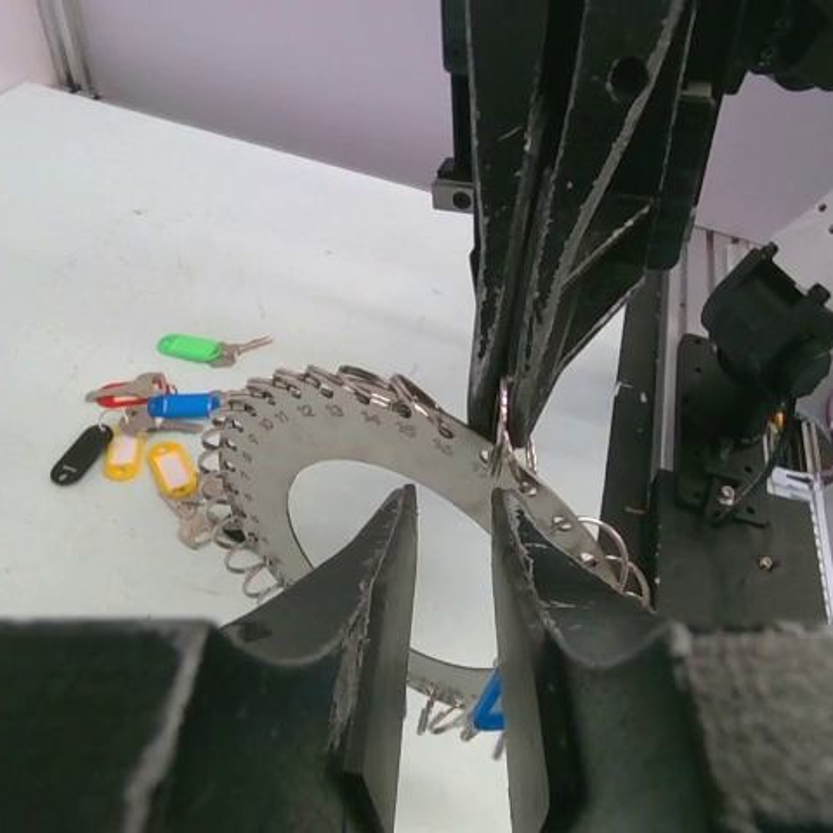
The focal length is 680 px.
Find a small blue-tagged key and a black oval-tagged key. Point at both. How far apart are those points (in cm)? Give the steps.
Small blue-tagged key: pixel (169, 406), depth ≈ 47.0 cm
Black oval-tagged key: pixel (84, 452), depth ≈ 43.9 cm
Gap across the image ≈ 5.2 cm
Depth gap = 47.0 − 43.9 = 3.1 cm
Total distance = √(gap across the image² + depth gap²) = √(5.2² + 3.1²) = 6.1 cm
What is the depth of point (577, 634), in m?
0.07
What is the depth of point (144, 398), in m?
0.48
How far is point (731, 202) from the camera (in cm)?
74.7
